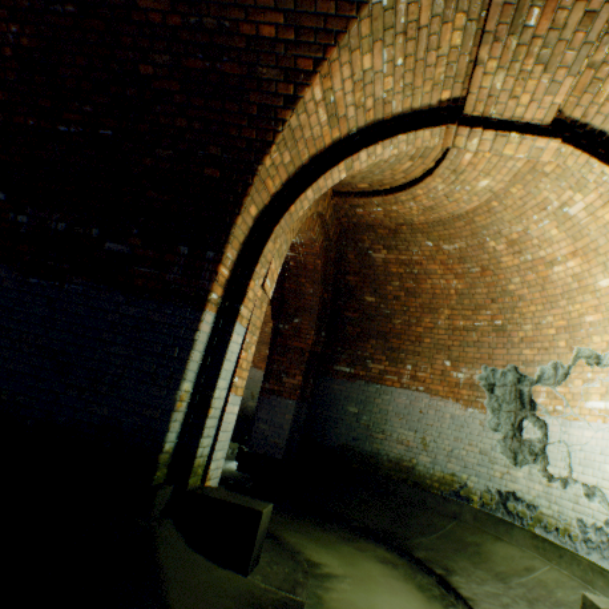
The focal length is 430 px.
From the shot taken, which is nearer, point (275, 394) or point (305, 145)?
point (305, 145)

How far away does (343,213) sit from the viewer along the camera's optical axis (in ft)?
22.8

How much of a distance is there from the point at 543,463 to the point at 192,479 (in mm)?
4697

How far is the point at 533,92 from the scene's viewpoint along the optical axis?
3.72m

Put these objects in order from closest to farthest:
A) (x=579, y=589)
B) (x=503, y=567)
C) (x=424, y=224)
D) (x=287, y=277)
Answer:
(x=579, y=589) < (x=503, y=567) < (x=424, y=224) < (x=287, y=277)

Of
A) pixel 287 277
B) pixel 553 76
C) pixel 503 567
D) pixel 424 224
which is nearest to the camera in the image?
pixel 553 76

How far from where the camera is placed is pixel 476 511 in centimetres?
612

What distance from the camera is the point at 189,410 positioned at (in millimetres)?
3953

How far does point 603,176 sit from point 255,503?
445 cm

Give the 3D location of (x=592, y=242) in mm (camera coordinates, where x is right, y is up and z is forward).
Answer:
(3393, 719, 4838)

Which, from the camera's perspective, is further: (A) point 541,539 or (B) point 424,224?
(B) point 424,224

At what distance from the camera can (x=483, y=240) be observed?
629 cm

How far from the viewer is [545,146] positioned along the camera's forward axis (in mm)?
4080

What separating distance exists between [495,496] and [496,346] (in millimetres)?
2370

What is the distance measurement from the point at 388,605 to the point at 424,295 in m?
5.11

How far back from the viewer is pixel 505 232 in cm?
589

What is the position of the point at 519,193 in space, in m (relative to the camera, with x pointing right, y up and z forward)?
(2.67, 1.36, 5.21)

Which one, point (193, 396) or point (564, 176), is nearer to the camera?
point (193, 396)

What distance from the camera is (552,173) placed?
4650mm

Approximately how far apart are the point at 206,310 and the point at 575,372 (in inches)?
191

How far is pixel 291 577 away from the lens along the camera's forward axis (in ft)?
12.1

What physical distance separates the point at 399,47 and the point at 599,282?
3.63 meters

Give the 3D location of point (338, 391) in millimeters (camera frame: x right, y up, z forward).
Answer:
(688, -1767, 8373)
